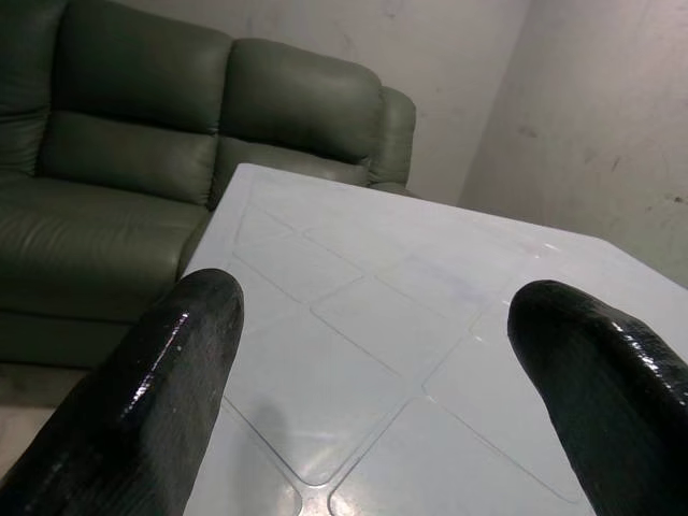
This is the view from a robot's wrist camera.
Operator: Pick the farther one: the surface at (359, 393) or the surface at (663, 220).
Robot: The surface at (663, 220).
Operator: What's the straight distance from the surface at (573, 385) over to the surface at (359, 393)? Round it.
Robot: ~21 centimetres.
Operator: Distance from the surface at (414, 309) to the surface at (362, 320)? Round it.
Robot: ~7 centimetres.
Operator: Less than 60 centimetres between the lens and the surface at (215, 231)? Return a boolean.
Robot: True
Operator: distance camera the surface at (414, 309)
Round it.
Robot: ~41 centimetres.
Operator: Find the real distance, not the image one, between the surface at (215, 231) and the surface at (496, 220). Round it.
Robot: ~57 centimetres.
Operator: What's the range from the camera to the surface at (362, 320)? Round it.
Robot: ~36 centimetres.
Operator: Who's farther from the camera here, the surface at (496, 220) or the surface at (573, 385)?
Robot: The surface at (496, 220).
